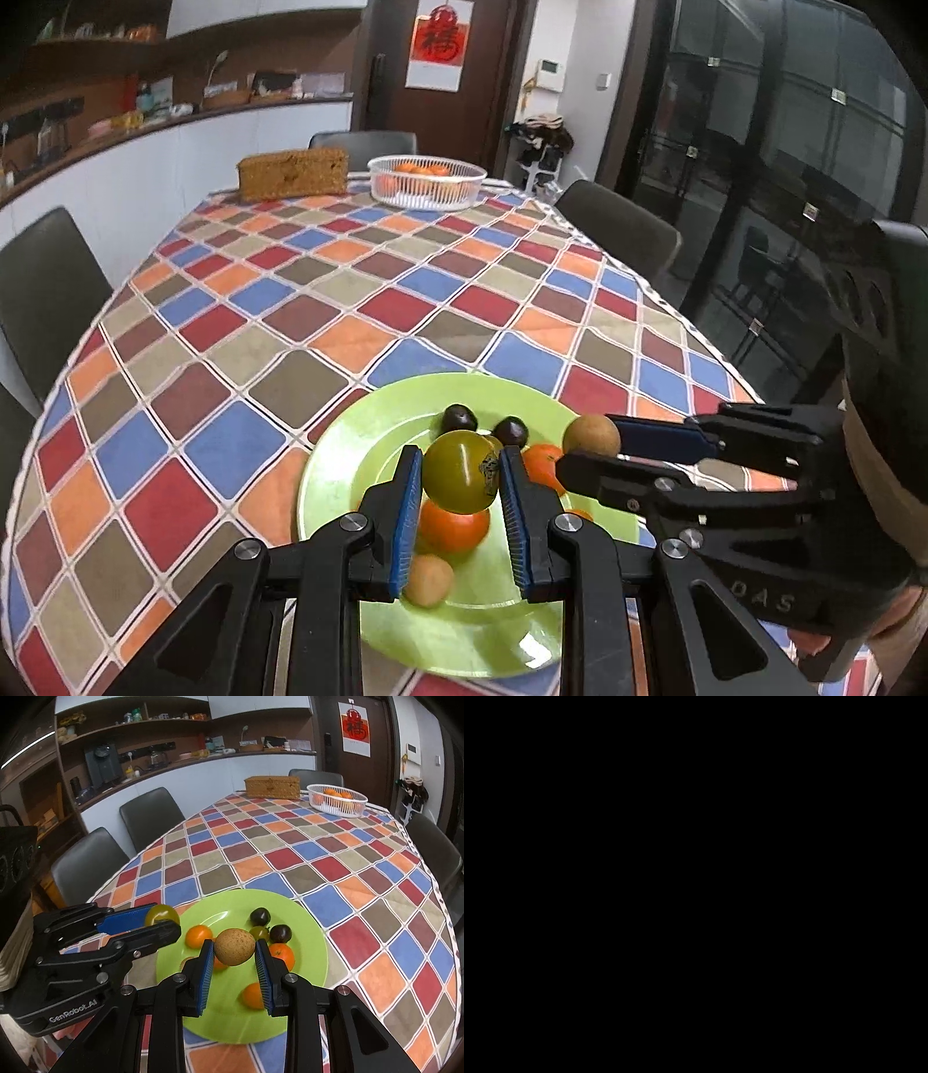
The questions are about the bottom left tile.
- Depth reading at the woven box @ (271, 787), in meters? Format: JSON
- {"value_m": 0.685}
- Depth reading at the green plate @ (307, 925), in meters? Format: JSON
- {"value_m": 0.224}
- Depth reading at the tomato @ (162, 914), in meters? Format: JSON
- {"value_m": 0.128}
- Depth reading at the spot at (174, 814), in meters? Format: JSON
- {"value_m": 1.004}
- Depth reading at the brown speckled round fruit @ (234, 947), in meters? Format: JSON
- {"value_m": 0.110}
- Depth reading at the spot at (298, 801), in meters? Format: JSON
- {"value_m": 0.663}
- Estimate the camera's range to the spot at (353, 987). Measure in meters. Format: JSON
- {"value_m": 0.165}
